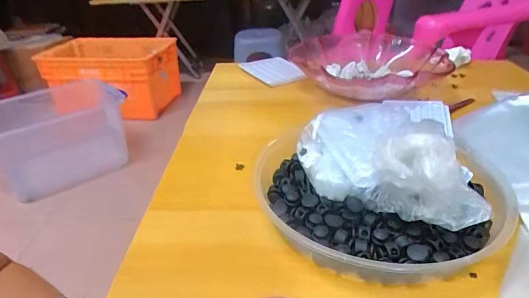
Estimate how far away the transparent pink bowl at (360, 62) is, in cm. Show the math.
Edges: (290, 61), (452, 62)
True size ≈ 30.2 cm
Size in the image = sqrt((452 - 290)^2 + (62 - 61)^2) = 162 px
Focal length ≈ 380 px
Depth = focal length * true size / size in the image = 380 * 30.2 / 162 = 70.8 cm
